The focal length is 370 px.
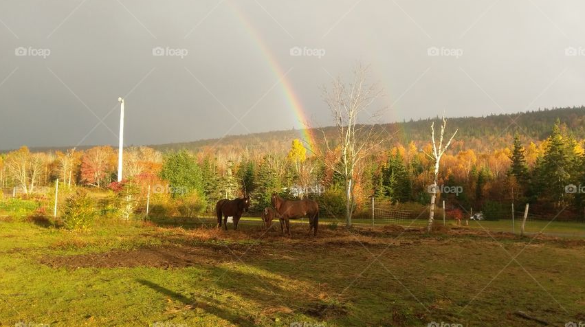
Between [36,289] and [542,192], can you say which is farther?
[542,192]

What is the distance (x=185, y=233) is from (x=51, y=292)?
10458 mm

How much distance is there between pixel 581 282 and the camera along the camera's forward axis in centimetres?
934

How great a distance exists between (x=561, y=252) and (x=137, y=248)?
1618 centimetres

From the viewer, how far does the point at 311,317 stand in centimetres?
614

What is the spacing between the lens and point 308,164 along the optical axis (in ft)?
213

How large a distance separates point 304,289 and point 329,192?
31826 mm

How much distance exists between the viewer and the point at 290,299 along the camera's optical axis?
7.20m

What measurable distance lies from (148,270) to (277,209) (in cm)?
880

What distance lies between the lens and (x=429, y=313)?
21.2 ft

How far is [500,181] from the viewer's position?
56222mm

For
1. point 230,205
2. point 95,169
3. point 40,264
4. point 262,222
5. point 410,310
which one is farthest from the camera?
point 95,169

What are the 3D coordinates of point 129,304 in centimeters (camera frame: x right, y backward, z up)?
(-292, -660, -254)

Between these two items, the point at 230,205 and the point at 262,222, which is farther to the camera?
the point at 262,222

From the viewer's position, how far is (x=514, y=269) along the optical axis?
1079 cm

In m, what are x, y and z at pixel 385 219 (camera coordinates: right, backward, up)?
(9.07, -35.97, -5.49)

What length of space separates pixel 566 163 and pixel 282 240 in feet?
143

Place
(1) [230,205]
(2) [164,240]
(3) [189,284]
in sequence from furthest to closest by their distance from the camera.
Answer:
1. (1) [230,205]
2. (2) [164,240]
3. (3) [189,284]

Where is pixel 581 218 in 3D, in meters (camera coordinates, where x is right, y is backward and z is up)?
(25.98, -32.96, -4.98)

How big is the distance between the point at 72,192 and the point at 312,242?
43.3ft

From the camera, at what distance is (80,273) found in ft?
29.5

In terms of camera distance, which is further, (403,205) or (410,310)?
(403,205)

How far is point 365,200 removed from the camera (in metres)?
41.4
